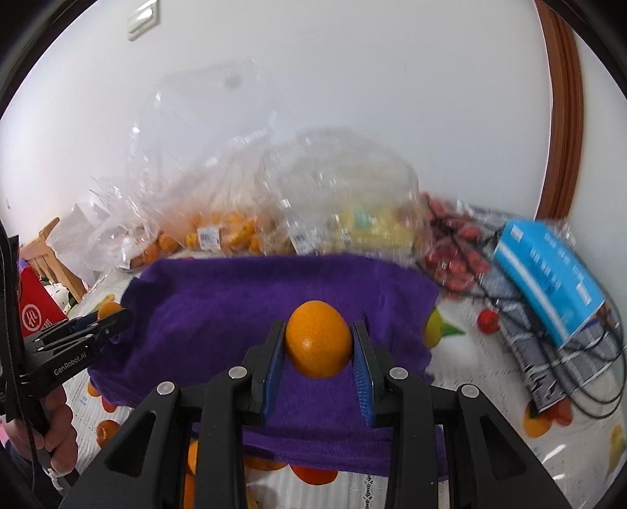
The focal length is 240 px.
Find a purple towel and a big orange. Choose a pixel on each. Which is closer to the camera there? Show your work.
Purple towel: pixel (199, 313), depth ≈ 26.9 cm
Big orange: pixel (318, 343), depth ≈ 9.8 cm
Comparison: 9.8 < 26.9
Closer: big orange
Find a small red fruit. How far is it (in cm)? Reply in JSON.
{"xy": [488, 318], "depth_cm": 19.9}
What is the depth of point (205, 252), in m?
0.37
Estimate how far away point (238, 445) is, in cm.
4.9
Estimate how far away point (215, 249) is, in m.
0.36
